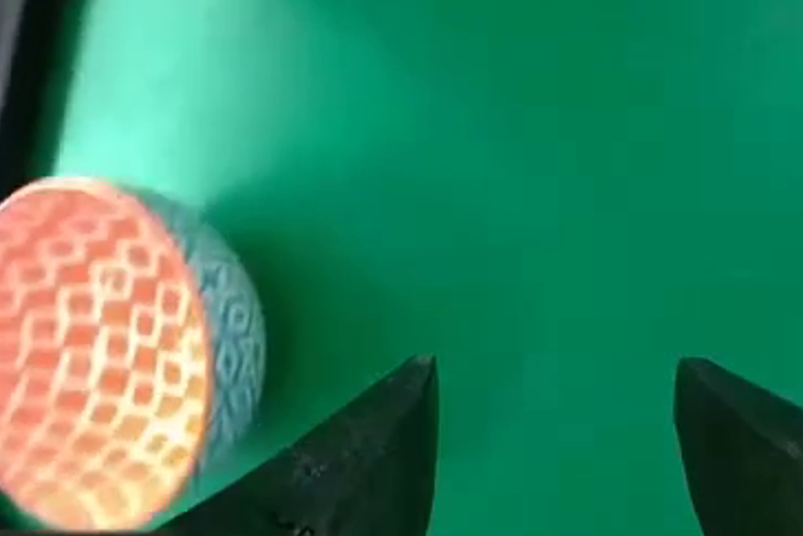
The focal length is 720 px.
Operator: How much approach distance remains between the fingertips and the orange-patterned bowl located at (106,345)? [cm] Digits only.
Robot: 13.3
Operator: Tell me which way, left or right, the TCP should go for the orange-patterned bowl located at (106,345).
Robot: left
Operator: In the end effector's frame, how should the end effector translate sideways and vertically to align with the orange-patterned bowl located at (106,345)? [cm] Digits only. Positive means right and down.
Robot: -15.0, 6.0
